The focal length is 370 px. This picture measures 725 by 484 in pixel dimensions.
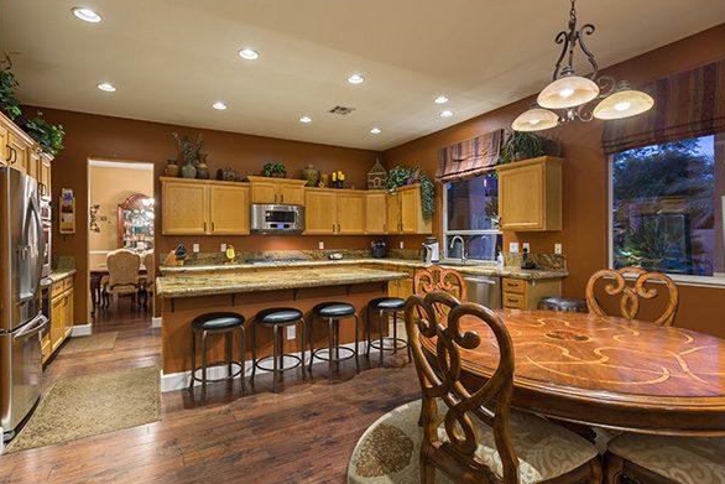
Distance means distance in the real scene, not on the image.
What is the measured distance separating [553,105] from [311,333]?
2823mm

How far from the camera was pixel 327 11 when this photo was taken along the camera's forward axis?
2.72m

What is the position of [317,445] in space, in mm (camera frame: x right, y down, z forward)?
(-287, 1279, 2322)

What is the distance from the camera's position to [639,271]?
257 cm

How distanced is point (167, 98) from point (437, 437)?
4655mm

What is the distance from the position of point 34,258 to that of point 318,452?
2.44 metres

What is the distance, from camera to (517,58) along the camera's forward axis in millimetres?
3468

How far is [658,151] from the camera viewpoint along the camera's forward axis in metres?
3.49

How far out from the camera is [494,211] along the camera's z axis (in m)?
5.12

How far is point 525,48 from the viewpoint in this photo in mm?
3292

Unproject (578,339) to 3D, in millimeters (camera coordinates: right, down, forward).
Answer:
(1092, 494, 1881)

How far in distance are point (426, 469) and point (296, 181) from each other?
507cm

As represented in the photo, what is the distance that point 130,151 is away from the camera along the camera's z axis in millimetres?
5147

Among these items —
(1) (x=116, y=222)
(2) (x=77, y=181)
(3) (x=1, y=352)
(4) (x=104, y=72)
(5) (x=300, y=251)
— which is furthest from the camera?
(1) (x=116, y=222)

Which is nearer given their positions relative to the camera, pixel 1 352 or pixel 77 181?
pixel 1 352

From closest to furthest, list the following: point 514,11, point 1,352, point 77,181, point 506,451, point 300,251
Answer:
point 506,451
point 1,352
point 514,11
point 77,181
point 300,251

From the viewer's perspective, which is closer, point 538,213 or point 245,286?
point 245,286

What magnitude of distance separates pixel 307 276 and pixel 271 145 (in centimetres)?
341

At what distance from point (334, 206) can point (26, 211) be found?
14.6ft

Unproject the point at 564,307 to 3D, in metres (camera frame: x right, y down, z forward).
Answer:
(1.98, 0.64, 3.63)

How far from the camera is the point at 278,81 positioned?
392cm

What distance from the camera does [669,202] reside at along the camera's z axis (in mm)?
3424

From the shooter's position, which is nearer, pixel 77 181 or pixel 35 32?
pixel 35 32
